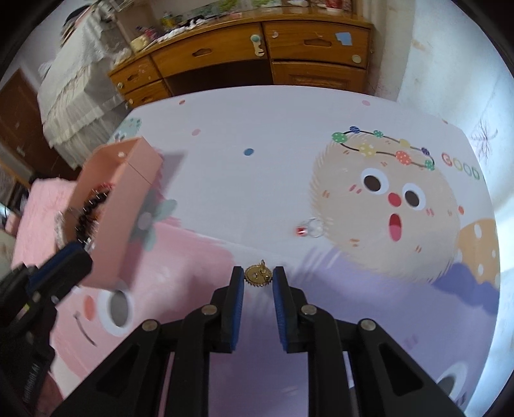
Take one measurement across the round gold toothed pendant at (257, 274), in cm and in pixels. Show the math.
Physical size ≈ 1.6 cm
Edge pixels: (253, 265), (263, 286)
Apparent size = √((263 - 253)² + (286 - 265)²) = 23 px
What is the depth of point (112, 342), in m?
0.143
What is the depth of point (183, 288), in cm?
15.5
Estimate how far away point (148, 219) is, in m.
0.192
